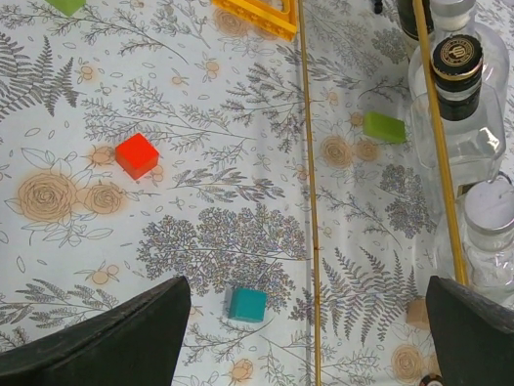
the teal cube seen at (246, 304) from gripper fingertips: 216mm
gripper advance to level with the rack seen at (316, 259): 165mm
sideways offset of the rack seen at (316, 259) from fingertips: right: 3mm
